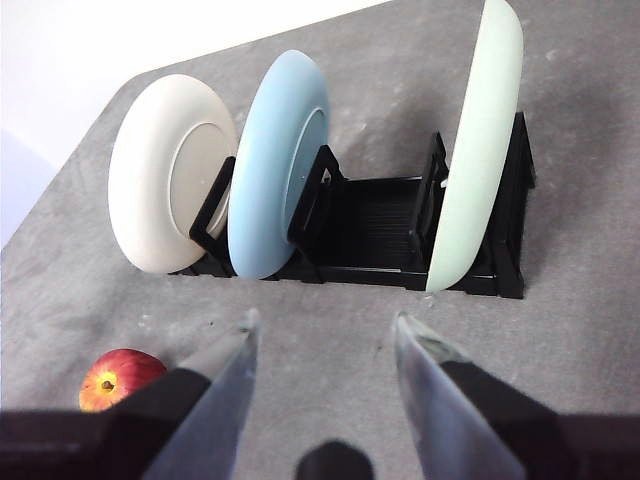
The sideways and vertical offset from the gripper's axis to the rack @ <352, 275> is 2.3 cm right and 10.5 cm down.
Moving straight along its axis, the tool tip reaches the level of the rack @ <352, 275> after 25.1 cm.
